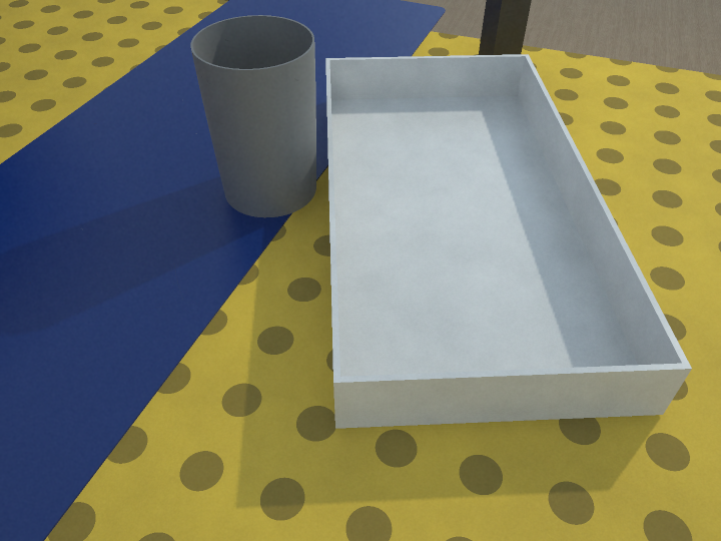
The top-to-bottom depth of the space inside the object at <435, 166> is 3.2cm.
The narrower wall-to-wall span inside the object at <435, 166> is 14.3cm.
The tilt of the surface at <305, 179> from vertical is 3°.
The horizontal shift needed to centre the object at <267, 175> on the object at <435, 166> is 11.7cm.
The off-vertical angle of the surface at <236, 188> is 3°.
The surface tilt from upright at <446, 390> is 0°.
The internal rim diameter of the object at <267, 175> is 6.3cm.
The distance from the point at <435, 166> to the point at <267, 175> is 11.8cm.
